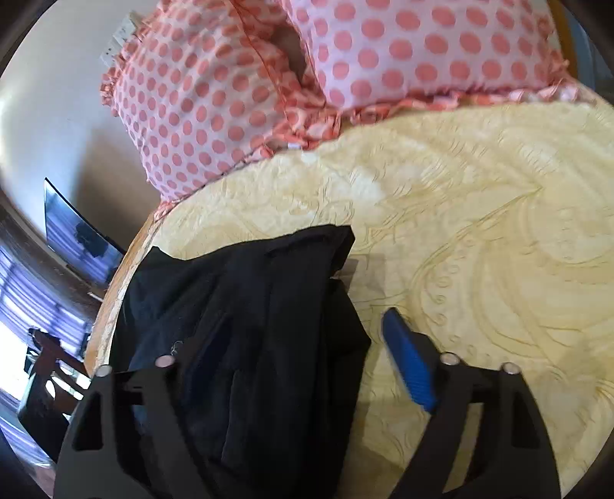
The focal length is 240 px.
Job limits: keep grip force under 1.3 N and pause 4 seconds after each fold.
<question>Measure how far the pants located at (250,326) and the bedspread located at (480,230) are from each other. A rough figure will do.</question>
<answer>15 cm.</answer>
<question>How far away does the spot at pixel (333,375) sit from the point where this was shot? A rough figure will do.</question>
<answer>10 cm.</answer>
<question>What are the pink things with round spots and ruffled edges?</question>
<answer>They are pillows in frilly polka-dot covers.</answer>
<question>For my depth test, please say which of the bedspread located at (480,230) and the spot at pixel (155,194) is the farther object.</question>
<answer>The spot at pixel (155,194).</answer>
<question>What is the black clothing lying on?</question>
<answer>The cream patterned bedspread.</answer>
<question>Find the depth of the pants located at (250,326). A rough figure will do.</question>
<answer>12 cm.</answer>
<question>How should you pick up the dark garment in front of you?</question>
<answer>Pinch a fold and lift gently.</answer>
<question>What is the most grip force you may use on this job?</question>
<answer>I must keep my grip force under 1.3 N.</answer>
